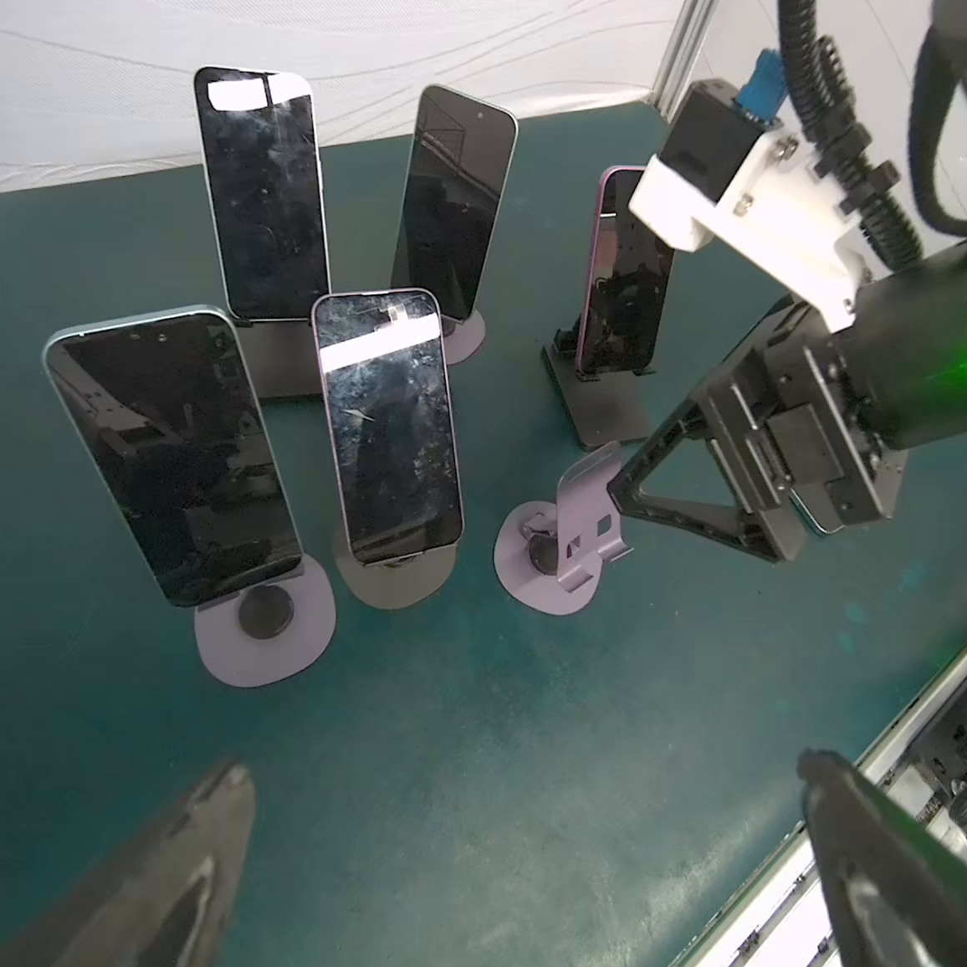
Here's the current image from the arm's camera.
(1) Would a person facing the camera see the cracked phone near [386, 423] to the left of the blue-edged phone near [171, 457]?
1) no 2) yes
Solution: 2)
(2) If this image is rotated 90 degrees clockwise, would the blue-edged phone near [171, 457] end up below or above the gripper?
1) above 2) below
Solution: 1)
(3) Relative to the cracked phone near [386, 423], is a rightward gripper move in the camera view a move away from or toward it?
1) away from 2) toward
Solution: 1)
